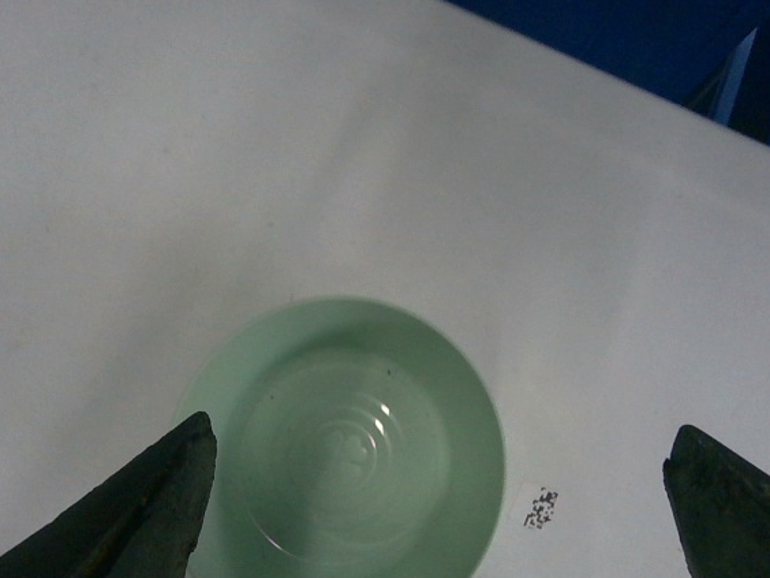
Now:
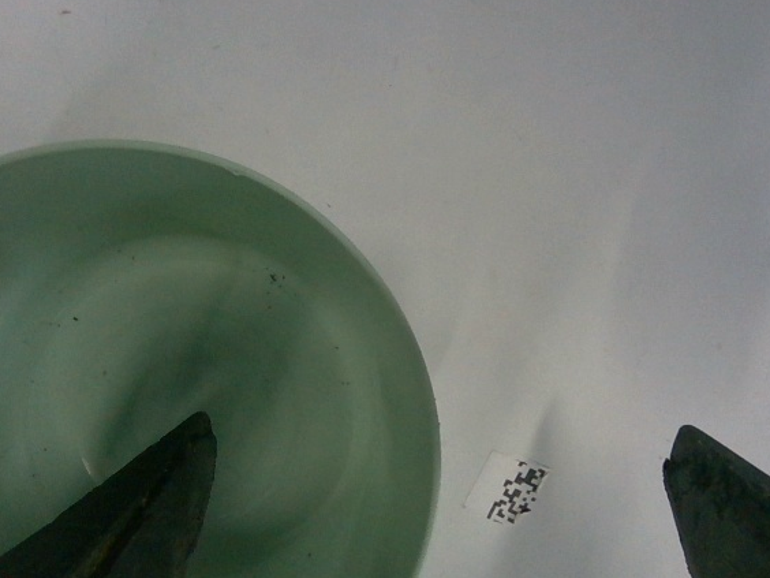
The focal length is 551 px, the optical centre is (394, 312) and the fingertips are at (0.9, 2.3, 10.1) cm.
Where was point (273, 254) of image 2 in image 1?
[392, 357]
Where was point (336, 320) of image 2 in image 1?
[430, 395]
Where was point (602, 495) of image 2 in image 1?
[596, 510]
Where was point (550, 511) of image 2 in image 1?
[563, 521]
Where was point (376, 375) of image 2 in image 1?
[456, 426]
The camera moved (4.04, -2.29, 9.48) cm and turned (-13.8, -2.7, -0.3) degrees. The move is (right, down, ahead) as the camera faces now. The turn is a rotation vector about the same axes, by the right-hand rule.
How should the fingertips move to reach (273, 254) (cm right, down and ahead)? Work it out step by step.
Same point in image 1: (392, 357)
Lens distortion: small
With the camera's turn undone = (392, 357) rotated by (13.8, 2.7, 0.3) degrees = (418, 223)
Shift in x = 418 - 273 = 145 px
Pixels from centre = 418 - 394 = 24 px
Depth = (focal length × move right - pixels from centre × move ahead) / shift = (551 × 4.04 - 24 × 9.48) / 145 = (2226.04 - 227.52) / 145 = 1998.52 / 145 = 13.8 cm
Right of the camera = (x - centre x) × depth / focal length = (273 - 394) × 13.8 / 551 = -3.0 cm
Down from the camera = (y - centre y) × depth / focal length = (254 - 312) × 13.8 / 551 = -1.5 cm
Offset = (right, down, depth) - fingertips = (-3.0, -1.5, 13.8) - (0.9, 2.3, 10.1) = (-3.9, -3.8, 3.7) cm
Would the fingertips close on that exact spot? no
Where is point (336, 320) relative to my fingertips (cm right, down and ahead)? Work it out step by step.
Same point in image 1: (430, 395)
Lens distortion: small
With the camera's turn undone = (430, 395) rotated by (13.8, 2.7, 0.3) degrees = (456, 262)
Shift in x = 456 - 336 = 120 px
Pixels from centre = 456 - 394 = 62 px
Depth = (focal length × move right - pixels from centre × move ahead) / shift = (551 × 4.04 - 62 × 9.48) / 120 = (2226.04 - 587.76) / 120 = 1638.28 / 120 = 13.7 cm
Right of the camera = (x - centre x) × depth / focal length = (336 - 394) × 13.7 / 551 = -1.4 cm
Down from the camera = (y - centre y) × depth / focal length = (320 - 312) × 13.7 / 551 = 0.2 cm
Offset = (right, down, depth) - fingertips = (-1.4, 0.2, 13.7) - (0.9, 2.3, 10.1) = (-2.3, -2.1, 3.6) cm
Would the fingertips close on that exact spot? no
